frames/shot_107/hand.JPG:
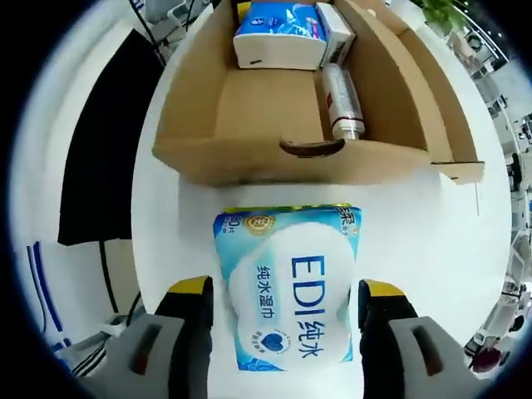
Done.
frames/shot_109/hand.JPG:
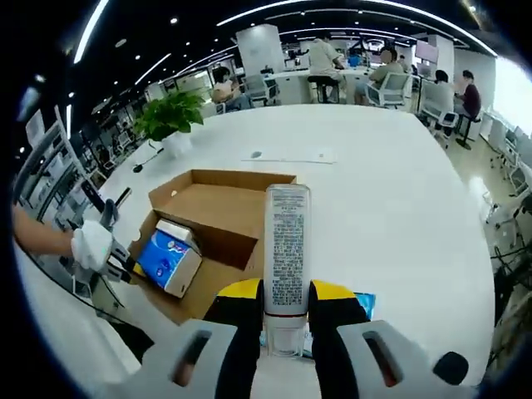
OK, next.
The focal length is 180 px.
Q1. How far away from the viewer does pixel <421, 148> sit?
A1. about 18.1 inches

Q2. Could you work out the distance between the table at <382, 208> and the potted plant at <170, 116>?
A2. about 32.4 inches

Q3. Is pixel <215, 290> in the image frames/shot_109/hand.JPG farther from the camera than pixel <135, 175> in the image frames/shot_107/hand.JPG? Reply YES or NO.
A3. YES

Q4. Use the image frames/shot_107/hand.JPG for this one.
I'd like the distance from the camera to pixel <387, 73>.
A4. about 3.6 inches

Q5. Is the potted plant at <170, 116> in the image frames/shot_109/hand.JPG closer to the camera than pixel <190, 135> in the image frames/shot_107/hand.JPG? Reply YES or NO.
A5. NO

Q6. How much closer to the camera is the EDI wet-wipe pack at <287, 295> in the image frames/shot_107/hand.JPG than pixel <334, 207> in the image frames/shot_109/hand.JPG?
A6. 10.8 inches

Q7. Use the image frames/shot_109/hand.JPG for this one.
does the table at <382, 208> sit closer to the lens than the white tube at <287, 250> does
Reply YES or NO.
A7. NO

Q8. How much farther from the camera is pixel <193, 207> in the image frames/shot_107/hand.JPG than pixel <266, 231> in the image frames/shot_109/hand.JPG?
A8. 2.1 inches

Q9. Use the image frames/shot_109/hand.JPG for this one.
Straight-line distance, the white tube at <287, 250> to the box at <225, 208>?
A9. about 9.7 inches

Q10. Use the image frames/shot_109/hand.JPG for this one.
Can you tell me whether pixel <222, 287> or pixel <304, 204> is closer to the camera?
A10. pixel <304, 204>

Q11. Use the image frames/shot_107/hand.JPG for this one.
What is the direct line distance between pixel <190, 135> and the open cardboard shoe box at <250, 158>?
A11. about 2.2 inches

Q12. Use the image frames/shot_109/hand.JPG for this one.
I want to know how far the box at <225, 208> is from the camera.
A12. about 12.6 inches

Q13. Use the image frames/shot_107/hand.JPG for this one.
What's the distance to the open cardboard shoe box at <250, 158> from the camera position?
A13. about 3.4 inches

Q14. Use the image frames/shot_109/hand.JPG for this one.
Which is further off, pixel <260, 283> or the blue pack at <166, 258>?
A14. the blue pack at <166, 258>

